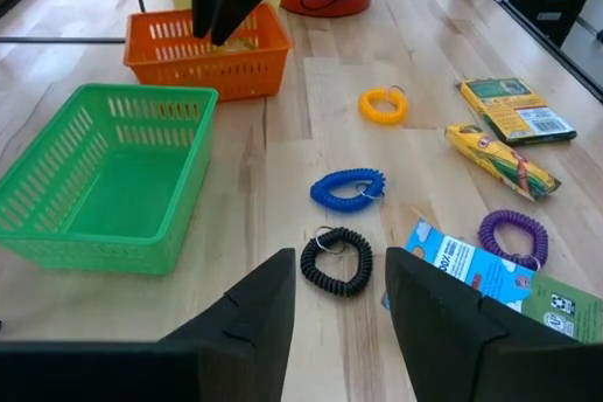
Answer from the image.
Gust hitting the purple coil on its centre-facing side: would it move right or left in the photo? right
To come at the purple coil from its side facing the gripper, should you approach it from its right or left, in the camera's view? left
